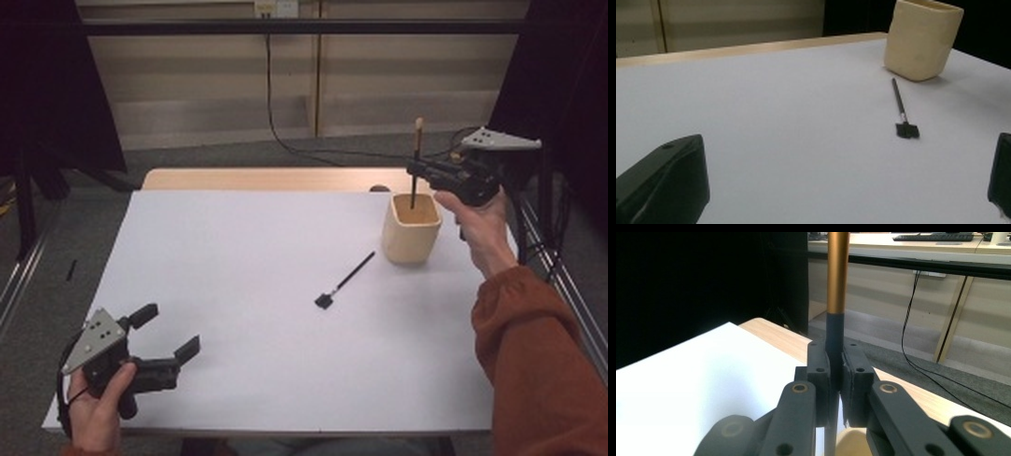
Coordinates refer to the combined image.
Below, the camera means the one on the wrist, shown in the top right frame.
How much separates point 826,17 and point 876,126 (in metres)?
1.269

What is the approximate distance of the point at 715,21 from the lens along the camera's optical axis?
152.9 centimetres

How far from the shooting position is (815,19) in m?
1.924

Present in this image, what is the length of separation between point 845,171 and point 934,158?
0.324ft

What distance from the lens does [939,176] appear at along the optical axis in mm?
276

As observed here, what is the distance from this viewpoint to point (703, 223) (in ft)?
0.665

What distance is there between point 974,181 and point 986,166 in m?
0.035

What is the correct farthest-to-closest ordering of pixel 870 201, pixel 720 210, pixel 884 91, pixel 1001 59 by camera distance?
pixel 1001 59
pixel 884 91
pixel 870 201
pixel 720 210

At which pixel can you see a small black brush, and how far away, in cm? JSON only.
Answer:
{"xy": [900, 108], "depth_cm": 38.1}

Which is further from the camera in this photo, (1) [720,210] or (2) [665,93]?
(2) [665,93]

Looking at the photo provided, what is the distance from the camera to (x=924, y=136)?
13.22 inches

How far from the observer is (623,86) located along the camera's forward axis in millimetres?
354

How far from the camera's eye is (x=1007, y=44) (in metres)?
1.006

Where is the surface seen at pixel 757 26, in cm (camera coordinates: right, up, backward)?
(-30.8, 46.9, -168.9)

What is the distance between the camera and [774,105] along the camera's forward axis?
35.6 centimetres

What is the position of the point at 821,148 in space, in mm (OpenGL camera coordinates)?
(8, -36, -294)

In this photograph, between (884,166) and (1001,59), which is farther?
(1001,59)

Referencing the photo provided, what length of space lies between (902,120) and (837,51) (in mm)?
243
